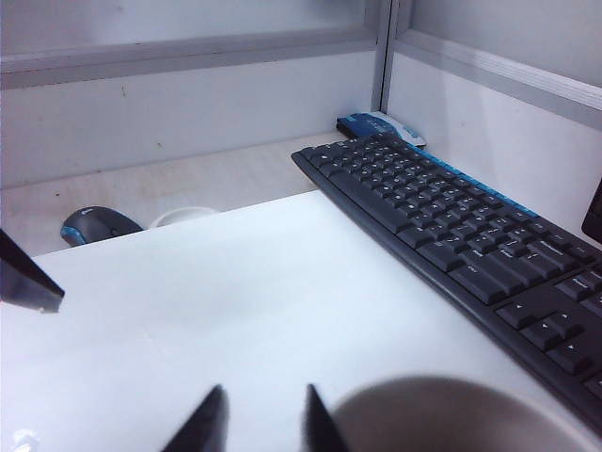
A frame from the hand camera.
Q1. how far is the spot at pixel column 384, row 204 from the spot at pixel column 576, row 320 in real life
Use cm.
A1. 17.7 centimeters

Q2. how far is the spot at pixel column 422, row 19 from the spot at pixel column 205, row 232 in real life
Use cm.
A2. 45.8 centimeters

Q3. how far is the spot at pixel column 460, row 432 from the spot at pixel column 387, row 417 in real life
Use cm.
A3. 4.1 centimeters

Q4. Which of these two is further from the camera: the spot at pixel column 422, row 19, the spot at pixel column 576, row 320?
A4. the spot at pixel column 422, row 19

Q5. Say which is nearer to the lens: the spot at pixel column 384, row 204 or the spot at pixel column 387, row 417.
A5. the spot at pixel column 387, row 417

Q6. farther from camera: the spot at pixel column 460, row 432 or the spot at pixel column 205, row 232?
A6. the spot at pixel column 205, row 232

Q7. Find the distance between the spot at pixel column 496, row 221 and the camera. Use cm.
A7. 37.3 centimeters

